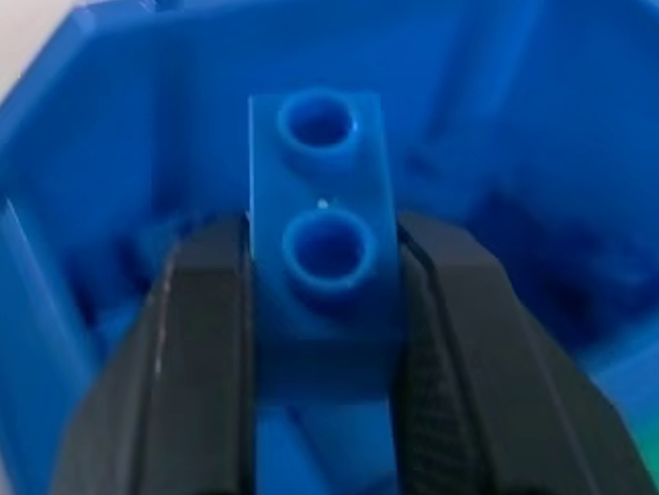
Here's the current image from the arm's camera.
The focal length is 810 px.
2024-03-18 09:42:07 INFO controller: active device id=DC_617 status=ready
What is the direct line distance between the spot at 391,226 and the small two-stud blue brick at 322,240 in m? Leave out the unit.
0.008
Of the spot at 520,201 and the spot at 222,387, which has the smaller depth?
spot at 222,387
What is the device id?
The device id is DC_617.
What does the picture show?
A dark gripper holds a blue two-stud toy brick above a blue container.
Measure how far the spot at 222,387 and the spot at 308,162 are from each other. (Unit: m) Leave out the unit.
0.035
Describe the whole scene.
Two dark gripper fingers hold a blue brick with two hollow round studs on top. Behind and below it is a blue container with blurry blue shapes inside. A pale patch shows at the top left and a bit of green at the lower right.
